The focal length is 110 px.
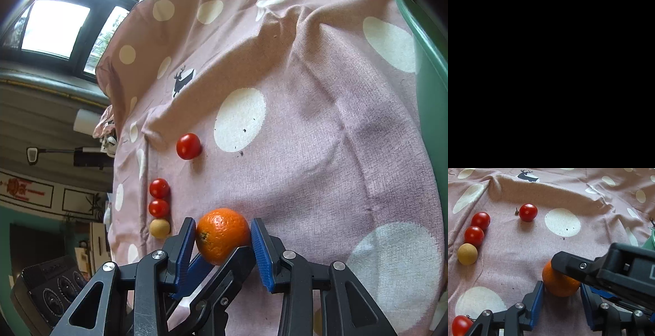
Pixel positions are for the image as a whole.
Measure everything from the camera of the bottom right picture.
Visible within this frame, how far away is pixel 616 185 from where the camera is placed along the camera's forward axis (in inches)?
14.76

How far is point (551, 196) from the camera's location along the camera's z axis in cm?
20.1

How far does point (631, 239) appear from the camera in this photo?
0.779ft

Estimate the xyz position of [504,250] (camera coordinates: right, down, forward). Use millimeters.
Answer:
(-61, -2, 139)

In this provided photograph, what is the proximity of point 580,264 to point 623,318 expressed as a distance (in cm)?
5.3

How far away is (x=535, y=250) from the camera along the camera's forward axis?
0.151 meters

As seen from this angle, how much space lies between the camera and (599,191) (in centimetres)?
30.6

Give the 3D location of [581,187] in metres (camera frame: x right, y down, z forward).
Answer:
(0.085, -0.195, 0.294)

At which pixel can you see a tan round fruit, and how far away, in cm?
(467,254), 10.3 cm

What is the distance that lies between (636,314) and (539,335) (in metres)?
0.095

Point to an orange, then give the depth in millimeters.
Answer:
[558,284], 101 millimeters

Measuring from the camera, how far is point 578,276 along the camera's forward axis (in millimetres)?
78

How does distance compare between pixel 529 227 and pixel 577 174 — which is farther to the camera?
pixel 577 174

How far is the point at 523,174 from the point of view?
0.827ft

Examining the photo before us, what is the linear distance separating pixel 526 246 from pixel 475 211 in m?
0.100

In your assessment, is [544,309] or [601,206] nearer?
[544,309]

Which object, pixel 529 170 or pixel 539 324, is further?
pixel 529 170

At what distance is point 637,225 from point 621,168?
33.5cm

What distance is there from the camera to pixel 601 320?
64 mm

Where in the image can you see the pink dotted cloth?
[527, 264]
